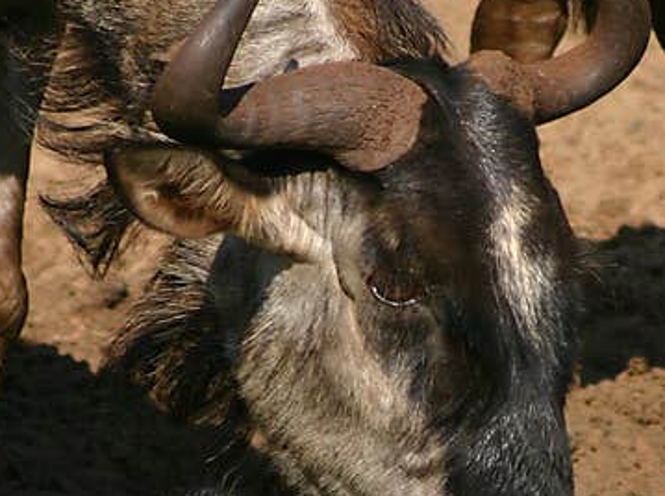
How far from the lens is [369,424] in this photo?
34.6 feet

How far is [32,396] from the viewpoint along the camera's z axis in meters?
16.2

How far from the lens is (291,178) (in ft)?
34.3

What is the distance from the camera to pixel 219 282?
11.1 metres

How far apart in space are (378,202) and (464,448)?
1.53ft

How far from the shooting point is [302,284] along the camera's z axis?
10649mm

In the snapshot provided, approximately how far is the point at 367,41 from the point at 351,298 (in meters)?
0.60

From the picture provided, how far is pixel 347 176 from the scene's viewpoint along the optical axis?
33.8 feet

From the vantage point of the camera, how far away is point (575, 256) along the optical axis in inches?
406

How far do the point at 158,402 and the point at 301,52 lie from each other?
3.49 ft

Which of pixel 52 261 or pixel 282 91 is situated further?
pixel 52 261

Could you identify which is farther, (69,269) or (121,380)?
(69,269)

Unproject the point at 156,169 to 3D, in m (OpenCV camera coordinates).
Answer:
(-0.32, -0.14, 10.49)

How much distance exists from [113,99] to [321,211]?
983 mm

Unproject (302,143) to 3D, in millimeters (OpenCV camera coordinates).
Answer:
(-52, -184, 10144)

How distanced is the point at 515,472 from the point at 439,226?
451mm

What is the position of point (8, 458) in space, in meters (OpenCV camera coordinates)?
(-0.86, 0.56, 15.31)

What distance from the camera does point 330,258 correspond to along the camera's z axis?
10.5 metres

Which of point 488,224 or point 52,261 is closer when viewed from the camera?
point 488,224

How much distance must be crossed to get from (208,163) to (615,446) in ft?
17.1

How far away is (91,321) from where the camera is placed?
56.8ft
